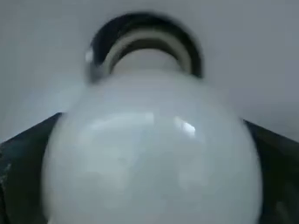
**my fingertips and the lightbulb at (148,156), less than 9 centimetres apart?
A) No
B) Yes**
B

